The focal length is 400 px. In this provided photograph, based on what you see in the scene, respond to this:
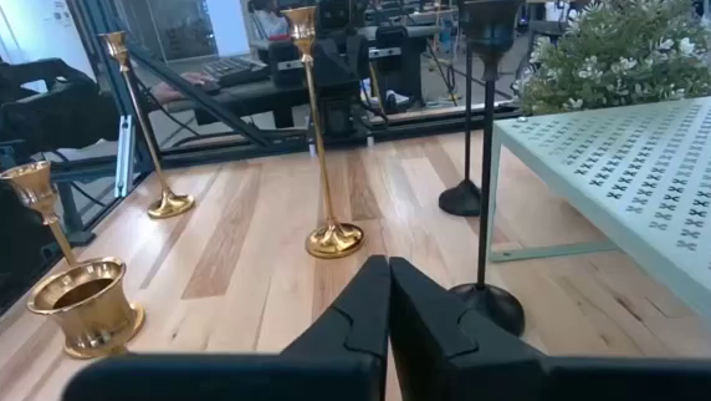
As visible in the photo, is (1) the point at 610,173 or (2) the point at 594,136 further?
(2) the point at 594,136

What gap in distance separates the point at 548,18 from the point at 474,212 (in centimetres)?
519.2

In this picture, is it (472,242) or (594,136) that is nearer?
(594,136)

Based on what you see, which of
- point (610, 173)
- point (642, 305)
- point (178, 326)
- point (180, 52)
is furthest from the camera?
point (180, 52)

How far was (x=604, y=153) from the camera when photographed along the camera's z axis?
257 millimetres

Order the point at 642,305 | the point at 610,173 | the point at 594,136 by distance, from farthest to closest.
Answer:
1. the point at 642,305
2. the point at 594,136
3. the point at 610,173

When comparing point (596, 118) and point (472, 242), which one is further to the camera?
point (472, 242)

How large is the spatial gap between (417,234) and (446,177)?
158mm

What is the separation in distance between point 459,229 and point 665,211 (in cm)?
26.2

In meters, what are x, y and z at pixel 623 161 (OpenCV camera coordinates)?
(0.161, -0.023, 0.245)

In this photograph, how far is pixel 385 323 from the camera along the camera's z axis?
0.070 metres

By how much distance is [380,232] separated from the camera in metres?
0.463

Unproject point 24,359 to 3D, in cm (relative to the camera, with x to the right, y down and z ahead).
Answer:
(-28.3, 13.6, 33.8)

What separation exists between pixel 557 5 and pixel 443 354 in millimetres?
5554

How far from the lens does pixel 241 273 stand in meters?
0.418

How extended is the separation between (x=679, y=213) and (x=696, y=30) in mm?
278

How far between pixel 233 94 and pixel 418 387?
3.406ft

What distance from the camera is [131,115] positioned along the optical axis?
0.698 meters

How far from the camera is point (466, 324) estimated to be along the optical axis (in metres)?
0.069

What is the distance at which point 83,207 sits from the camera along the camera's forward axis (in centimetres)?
63.4

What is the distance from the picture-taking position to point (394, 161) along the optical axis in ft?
2.141

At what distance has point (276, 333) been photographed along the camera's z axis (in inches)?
13.16

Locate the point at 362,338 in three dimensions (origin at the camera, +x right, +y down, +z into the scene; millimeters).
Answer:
(1, 22, 63)
